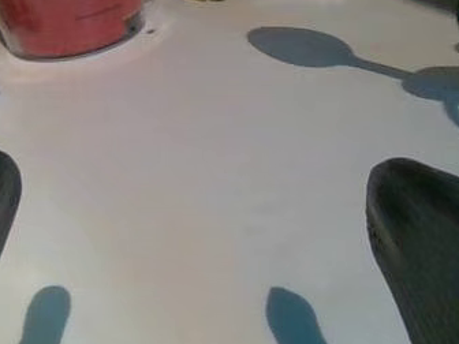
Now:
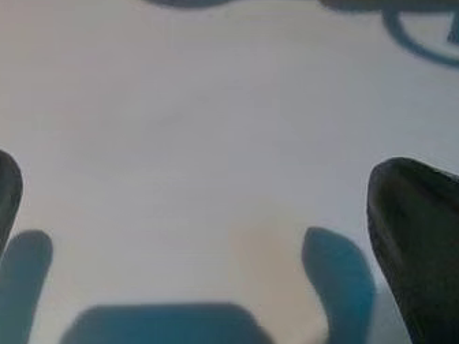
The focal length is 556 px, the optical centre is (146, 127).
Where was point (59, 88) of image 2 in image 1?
[217, 230]
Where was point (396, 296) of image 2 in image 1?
on the gripper
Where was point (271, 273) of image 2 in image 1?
out of view
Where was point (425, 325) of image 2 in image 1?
on the gripper
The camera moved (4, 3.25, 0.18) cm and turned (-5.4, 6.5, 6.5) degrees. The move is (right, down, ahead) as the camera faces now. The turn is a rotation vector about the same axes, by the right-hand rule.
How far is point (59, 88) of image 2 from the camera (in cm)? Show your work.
Match in image 1: (217, 230)
Lens distortion: small
With the camera's turn undone = (217, 230) rotated by (5.4, -6.5, -6.5) degrees = (161, 171)
Disparity in x = 161 - 59 = 102 px
Pixels from centre = 161 - 146 = 15 px
Depth = (focal length × move right - pixels from centre × move ahead) / disparity = (556 × 4 - 15 × 0.18) / 102 = (2224 - 2.7) / 102 = 2221.3 / 102 = 21.8 cm
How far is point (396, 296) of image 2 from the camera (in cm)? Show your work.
Match in image 1: it moves with the camera, so can't triangulate
Depth by eye ≈ 9.0 cm
